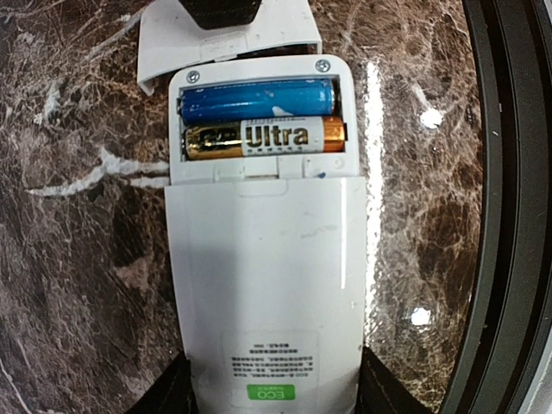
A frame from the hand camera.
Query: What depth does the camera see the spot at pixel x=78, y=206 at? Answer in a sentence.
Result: The camera is 9.6 centimetres from the spot at pixel x=78, y=206.
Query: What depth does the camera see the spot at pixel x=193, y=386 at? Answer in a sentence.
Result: The camera is 8.1 centimetres from the spot at pixel x=193, y=386.
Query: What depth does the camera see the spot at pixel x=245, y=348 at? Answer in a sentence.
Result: The camera is 7.8 centimetres from the spot at pixel x=245, y=348.
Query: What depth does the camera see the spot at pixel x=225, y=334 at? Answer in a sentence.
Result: The camera is 7.8 centimetres from the spot at pixel x=225, y=334.
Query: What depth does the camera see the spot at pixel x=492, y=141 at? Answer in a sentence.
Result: The camera is 8.6 centimetres from the spot at pixel x=492, y=141.
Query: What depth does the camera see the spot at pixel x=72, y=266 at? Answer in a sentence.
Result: The camera is 9.8 centimetres from the spot at pixel x=72, y=266.
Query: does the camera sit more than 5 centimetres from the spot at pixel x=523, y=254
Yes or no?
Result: Yes.
